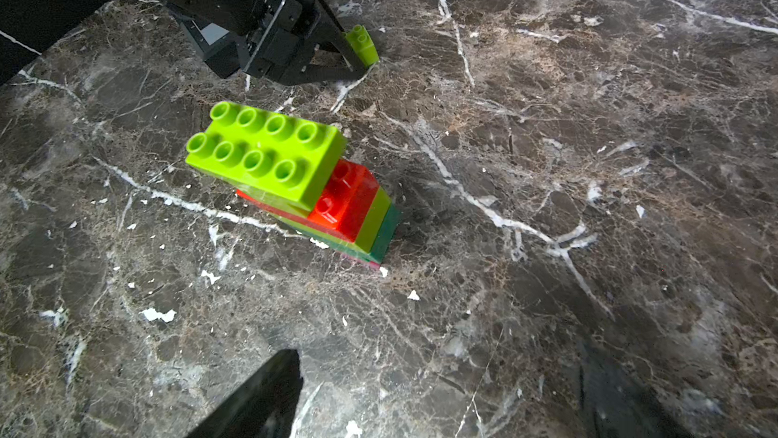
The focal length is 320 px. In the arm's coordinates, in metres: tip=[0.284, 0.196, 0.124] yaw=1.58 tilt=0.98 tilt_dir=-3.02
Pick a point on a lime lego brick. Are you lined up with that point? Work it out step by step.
Lime lego brick: at (275, 154)
Where the gripper would land, going straight down: (467, 367)
Error right in the image ~ -0.064 m
Error up in the image ~ 0.068 m
Image right, in the arm's axes = (cos(yaw), sin(yaw)) = (cos(1.58), sin(1.58)) = (-0.009, 1.000)
Image up, in the arm's axes = (-sin(yaw), cos(yaw)) = (-1.000, -0.009)
Move = error right * image right + error up * image up = -0.064 * (-0.009, 1.000) + 0.068 * (-1.000, -0.009) = (-0.067, -0.065) m
New position = tip + move = (0.284, 0.196) + (-0.067, -0.065) = (0.217, 0.131) m
Length of the move = sqrt((-0.067)**2 + (-0.065)**2) = 0.093 m
Lined up (within 0.02 m)? 0.093 >= 0.02, so no
